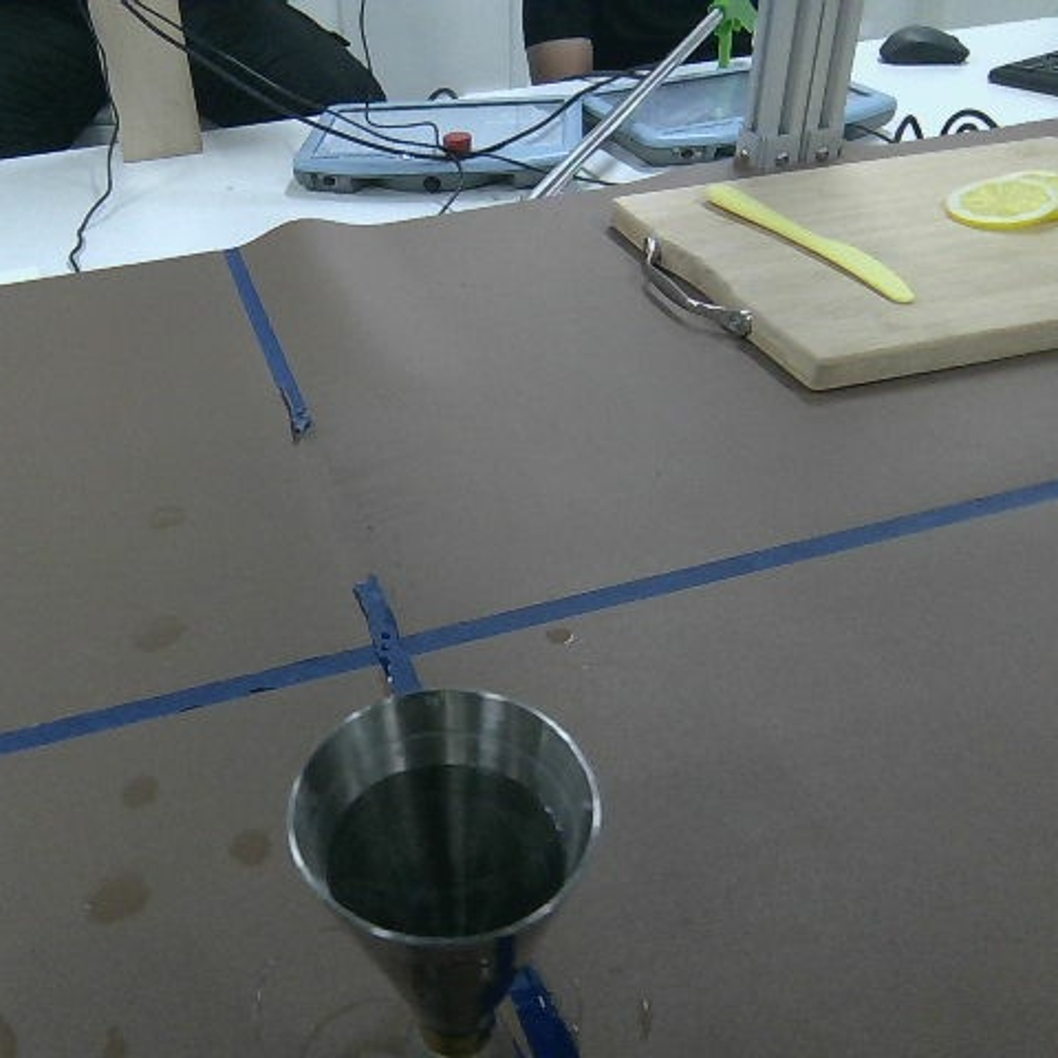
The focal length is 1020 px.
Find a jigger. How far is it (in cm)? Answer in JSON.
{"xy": [446, 810], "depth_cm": 18.0}
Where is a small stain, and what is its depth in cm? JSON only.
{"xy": [124, 893], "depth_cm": 28.3}
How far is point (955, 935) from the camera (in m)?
0.258
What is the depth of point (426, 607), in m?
0.372
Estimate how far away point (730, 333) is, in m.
0.528
